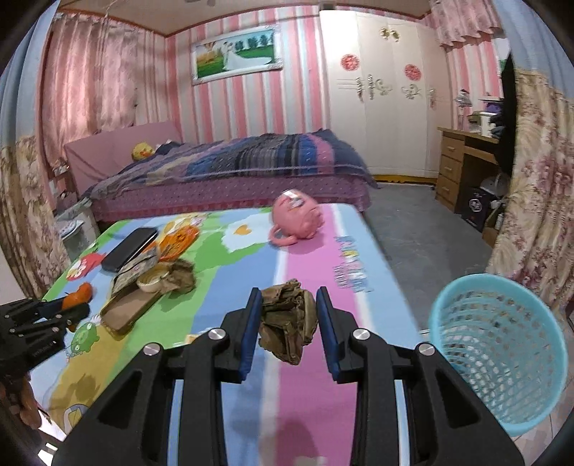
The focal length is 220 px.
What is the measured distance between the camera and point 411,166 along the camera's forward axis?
7.426 feet

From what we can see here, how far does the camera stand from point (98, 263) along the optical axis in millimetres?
367

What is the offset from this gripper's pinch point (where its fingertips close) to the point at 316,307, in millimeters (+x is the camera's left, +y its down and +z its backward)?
(-14, 2, 16)

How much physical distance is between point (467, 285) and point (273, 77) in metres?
3.142

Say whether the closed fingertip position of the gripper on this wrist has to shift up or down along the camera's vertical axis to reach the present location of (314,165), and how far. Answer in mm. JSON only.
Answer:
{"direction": "up", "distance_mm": 383}

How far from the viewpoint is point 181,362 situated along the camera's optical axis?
0.205ft

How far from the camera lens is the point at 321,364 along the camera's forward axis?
7.43 inches

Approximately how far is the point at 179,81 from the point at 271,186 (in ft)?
9.528

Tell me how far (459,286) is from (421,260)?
996mm

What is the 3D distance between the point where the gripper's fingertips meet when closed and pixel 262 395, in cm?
11.7

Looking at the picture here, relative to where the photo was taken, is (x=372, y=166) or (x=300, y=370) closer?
(x=300, y=370)

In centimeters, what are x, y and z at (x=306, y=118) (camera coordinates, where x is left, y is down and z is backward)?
(-25.6, -158.6, -269.0)

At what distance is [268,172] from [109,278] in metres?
0.909

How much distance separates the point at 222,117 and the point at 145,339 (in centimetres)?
321.3

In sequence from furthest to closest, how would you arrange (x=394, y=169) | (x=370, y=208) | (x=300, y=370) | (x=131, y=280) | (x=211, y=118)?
(x=211, y=118)
(x=394, y=169)
(x=370, y=208)
(x=131, y=280)
(x=300, y=370)

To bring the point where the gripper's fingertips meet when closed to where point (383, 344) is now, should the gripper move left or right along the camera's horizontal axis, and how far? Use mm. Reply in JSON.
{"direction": "right", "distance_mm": 33}

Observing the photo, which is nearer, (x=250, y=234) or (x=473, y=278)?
(x=473, y=278)

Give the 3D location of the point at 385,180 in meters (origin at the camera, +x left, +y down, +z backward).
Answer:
(-1.154, -0.653, -2.384)

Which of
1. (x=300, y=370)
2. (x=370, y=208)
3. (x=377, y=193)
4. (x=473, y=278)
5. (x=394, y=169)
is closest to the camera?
(x=300, y=370)

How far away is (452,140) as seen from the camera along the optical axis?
1.424m

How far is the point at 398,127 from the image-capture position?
207.0 cm

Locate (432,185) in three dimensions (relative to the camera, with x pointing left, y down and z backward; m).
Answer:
(-1.795, -0.617, -2.266)

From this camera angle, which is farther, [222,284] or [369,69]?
[369,69]

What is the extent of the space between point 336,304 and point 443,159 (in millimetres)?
2156

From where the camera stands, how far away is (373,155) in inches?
89.45

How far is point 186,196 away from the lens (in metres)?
1.198

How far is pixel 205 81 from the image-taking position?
97.15 inches
